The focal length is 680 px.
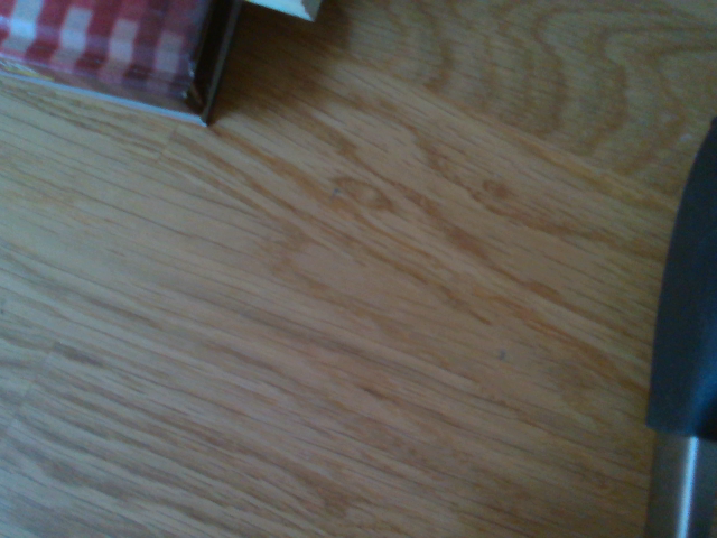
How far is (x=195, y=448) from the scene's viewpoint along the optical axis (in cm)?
16.2

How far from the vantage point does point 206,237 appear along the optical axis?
170 millimetres

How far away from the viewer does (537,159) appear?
6.84 inches

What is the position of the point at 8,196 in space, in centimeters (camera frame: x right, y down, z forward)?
(-8.8, -1.7, 17.3)

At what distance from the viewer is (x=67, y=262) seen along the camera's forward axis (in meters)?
0.170

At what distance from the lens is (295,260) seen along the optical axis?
16.9 cm

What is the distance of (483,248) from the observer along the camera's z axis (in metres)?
0.170

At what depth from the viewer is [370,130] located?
0.175 metres

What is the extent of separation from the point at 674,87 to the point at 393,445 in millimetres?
116

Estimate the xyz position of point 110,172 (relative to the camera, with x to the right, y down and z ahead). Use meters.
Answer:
(-0.063, -0.023, 0.173)

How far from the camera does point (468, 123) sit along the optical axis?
6.90 inches

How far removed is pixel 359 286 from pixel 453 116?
0.051 m

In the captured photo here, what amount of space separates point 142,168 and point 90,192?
0.047ft

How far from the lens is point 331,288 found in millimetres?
168

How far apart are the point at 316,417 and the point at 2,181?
9.9 centimetres

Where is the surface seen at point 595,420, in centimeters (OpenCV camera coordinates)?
(5.6, 3.8, 16.3)

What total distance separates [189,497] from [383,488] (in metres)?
0.046

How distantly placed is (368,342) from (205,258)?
4.6 cm
